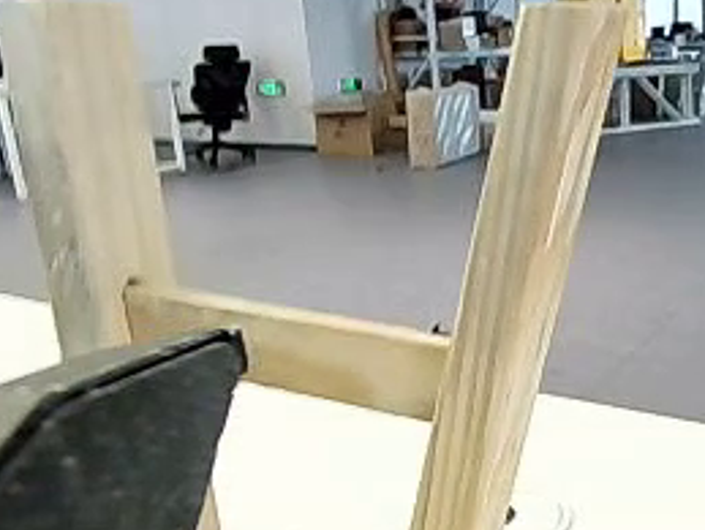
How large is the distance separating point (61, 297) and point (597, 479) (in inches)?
10.79

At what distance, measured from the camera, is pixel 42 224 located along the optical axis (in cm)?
27.6

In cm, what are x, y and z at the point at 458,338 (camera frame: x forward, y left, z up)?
(21.5, -2.8, -1.9)

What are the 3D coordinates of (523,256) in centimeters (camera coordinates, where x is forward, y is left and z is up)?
(20.1, -4.2, 0.2)

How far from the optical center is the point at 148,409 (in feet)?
0.28

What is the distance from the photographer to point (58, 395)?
0.07 meters

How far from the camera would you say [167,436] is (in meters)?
0.09

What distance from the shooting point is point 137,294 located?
276 mm

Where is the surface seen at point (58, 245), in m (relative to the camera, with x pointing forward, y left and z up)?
(0.273, 0.085, 0.005)

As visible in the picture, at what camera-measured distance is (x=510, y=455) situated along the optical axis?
9.28 inches

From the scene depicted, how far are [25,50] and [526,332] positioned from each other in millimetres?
162

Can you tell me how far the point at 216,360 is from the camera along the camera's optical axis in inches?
3.88

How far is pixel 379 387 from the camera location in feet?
0.83

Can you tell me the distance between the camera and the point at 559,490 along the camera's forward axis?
410 millimetres

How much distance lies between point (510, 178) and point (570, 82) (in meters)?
0.03
